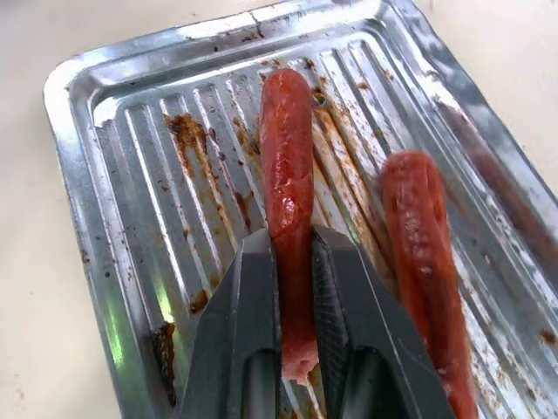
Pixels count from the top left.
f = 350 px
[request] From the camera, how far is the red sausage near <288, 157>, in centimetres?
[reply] 9.7
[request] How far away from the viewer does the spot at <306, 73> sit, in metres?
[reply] 0.141
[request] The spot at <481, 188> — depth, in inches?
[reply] 4.9
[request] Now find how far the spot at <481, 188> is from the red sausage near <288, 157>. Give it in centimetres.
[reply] 7.8
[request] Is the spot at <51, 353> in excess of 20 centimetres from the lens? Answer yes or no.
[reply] No
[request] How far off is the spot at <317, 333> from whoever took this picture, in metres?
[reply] 0.076
